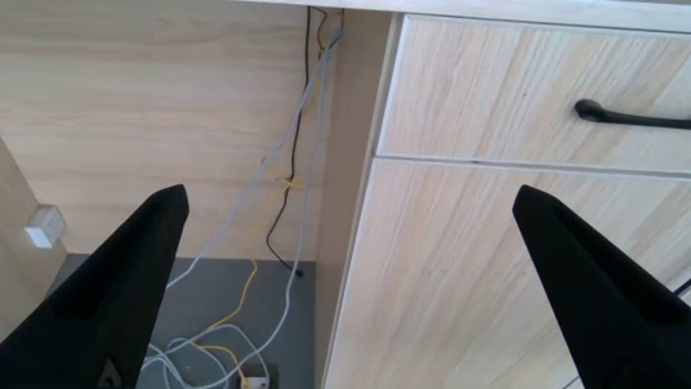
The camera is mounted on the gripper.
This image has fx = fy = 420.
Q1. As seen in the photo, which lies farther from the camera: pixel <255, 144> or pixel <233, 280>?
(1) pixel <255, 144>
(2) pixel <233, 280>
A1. 2

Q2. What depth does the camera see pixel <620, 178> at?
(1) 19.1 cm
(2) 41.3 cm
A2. 2

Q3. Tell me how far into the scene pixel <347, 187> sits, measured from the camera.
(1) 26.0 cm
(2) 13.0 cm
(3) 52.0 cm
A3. 3

